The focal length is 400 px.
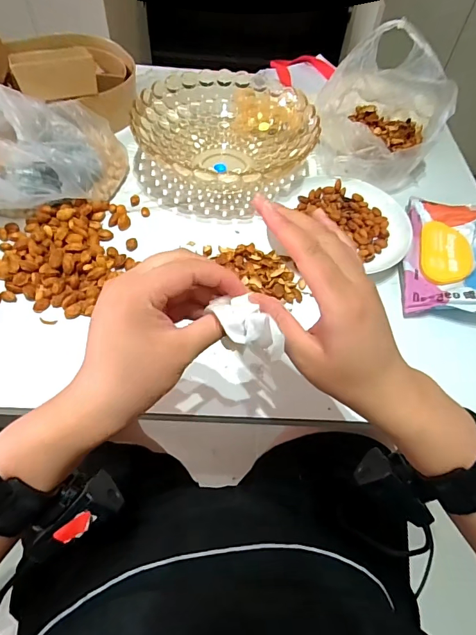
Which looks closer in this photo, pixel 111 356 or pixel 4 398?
pixel 111 356

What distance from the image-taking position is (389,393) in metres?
0.278

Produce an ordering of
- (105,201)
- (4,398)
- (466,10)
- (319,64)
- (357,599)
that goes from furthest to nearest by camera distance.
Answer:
(466,10), (319,64), (105,201), (4,398), (357,599)

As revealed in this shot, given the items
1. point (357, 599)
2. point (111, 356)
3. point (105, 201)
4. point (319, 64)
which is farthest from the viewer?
point (319, 64)

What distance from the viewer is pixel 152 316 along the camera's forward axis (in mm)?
257

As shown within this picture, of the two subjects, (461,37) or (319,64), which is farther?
(461,37)

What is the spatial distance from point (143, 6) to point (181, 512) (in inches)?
64.04

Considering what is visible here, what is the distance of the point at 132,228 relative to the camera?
1.934 feet

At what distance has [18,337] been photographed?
47.2 centimetres

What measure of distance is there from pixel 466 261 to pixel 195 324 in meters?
0.454

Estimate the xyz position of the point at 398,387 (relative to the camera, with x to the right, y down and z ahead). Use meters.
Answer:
(0.113, 0.049, 0.281)

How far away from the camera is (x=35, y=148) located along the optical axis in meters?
0.561

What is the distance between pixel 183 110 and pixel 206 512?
24.65 inches

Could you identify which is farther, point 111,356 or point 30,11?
point 30,11

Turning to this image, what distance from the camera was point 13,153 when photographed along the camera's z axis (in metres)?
0.544

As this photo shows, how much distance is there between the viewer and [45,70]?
2.016ft

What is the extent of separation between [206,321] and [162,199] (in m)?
0.411

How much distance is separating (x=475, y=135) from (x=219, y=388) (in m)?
1.793

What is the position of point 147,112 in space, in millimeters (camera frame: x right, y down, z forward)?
(-142, -320, 621)

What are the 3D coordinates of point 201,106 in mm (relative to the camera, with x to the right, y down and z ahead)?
(-63, -370, 696)

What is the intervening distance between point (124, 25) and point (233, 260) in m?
1.163

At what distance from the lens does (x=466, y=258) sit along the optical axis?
558mm

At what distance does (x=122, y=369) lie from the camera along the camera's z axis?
0.252m
